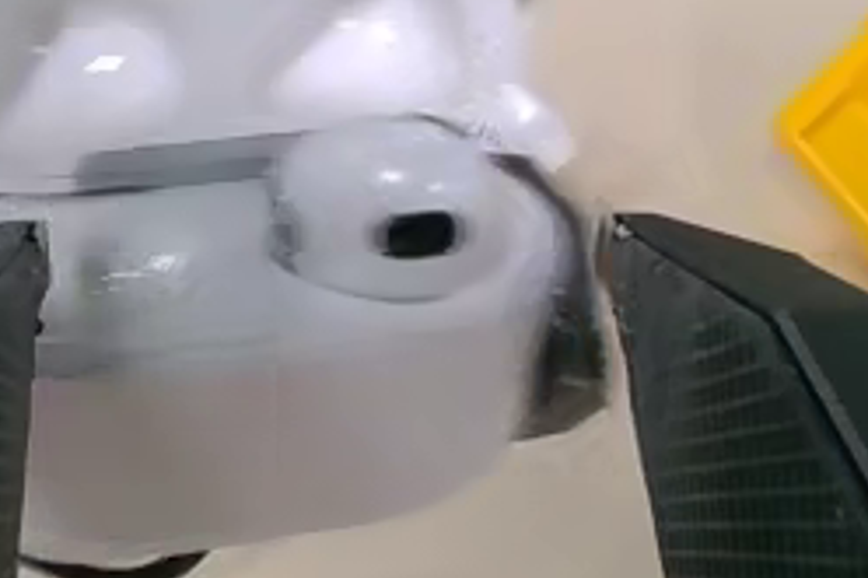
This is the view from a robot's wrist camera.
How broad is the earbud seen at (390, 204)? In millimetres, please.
Approximately 23 mm

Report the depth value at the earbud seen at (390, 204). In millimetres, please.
Approximately 136 mm

